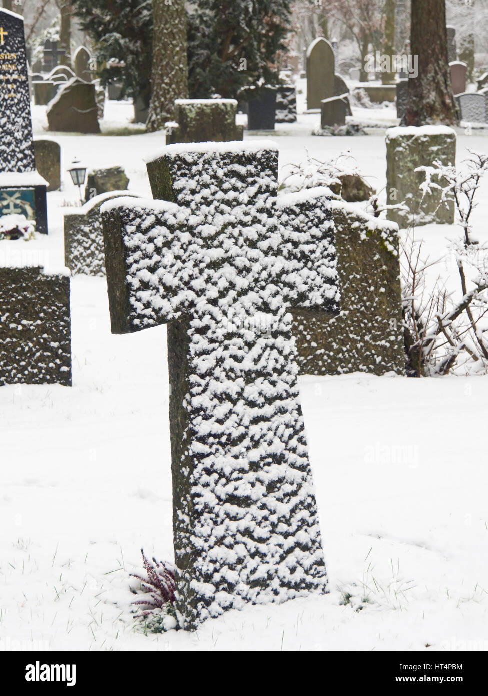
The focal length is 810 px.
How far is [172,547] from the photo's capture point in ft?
9.52

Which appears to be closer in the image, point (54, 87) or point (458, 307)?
point (458, 307)

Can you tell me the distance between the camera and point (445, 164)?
34.1ft

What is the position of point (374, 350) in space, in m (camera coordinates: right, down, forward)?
(0.84, 0.01, 5.25)

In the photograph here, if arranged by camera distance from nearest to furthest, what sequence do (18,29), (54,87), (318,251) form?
1. (318,251)
2. (18,29)
3. (54,87)

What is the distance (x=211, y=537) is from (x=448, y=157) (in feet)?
29.1

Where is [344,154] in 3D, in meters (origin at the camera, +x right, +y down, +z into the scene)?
(0.82, -1.57, 6.60)

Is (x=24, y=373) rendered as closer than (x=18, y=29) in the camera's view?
Yes

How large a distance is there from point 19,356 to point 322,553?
10.3ft

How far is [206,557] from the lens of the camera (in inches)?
95.5

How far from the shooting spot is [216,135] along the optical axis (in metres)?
14.3

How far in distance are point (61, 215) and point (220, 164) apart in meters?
10.2

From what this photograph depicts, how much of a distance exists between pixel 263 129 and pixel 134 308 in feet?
68.4

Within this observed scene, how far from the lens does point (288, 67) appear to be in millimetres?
45812

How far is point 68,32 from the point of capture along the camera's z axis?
3453 cm

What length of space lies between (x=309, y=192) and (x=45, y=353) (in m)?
3.00

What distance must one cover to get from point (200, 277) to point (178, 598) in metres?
0.97

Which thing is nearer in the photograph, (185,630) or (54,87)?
(185,630)

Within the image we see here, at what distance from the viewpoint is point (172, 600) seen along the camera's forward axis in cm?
251

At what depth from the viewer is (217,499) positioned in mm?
2441

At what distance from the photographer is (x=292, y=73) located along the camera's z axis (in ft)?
157

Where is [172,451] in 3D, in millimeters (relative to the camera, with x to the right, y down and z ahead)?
(-221, 321, 2525)
